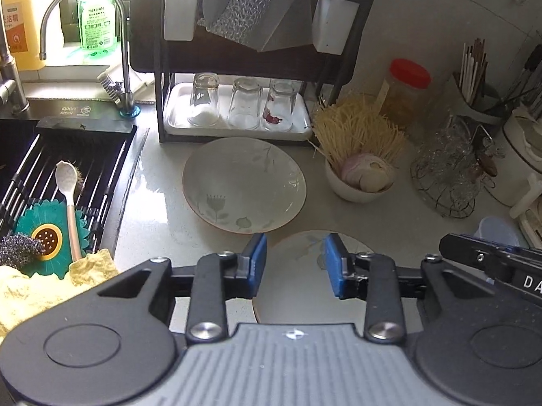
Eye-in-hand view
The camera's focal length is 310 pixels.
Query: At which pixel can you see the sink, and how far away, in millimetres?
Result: (49, 180), 458 millimetres
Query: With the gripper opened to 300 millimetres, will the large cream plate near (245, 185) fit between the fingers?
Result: yes
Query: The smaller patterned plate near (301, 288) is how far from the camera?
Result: 370 millimetres
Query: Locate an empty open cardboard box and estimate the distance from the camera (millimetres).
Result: empty open cardboard box not found
